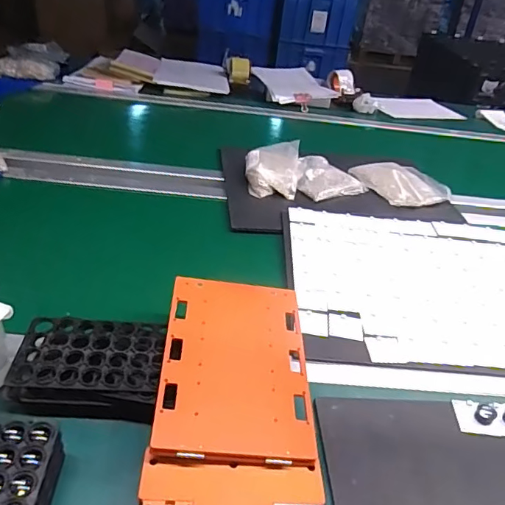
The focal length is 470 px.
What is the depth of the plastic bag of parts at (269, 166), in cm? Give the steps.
Endpoints: (289, 141), (289, 200)
Physical size: about 12.6 cm
Size in the image = 200 - 141 = 59 px
Distance = focal length * physical size / size in the image = 470 * 12.6 / 59 = 100.4 cm
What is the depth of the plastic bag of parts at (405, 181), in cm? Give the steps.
Endpoints: (347, 172), (451, 198)
Physical size: about 23.2 cm
Size in the image = sqrt((451 - 347)^2 + (198 - 172)^2) = 107 px
Distance = focal length * physical size / size in the image = 470 * 23.2 / 107 = 101.9 cm
